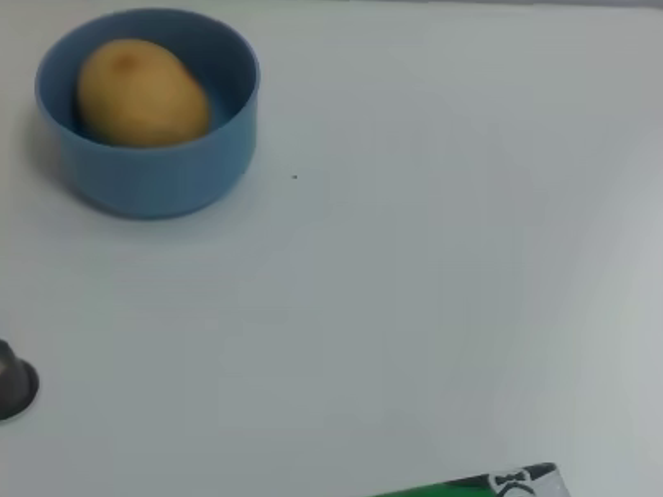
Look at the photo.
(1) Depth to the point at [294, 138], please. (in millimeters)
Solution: I'd estimate 569 millimetres.
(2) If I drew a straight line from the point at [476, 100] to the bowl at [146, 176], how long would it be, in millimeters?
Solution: Estimated: 214 millimetres.
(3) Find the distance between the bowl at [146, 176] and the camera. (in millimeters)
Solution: Somewhere near 486 millimetres.
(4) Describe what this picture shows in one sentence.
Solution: A blue bowl holding a rounded yellowish-brown item sits on a plain white surface, with a dark object partly visible at the left edge and part of a green item with a black-and-white end at the bottom.
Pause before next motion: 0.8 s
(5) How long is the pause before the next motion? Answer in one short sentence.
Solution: The pause is 0.8 s.
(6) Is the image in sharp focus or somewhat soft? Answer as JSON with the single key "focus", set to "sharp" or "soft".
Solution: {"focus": "soft"}
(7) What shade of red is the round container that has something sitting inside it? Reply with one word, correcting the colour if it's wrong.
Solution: Blue
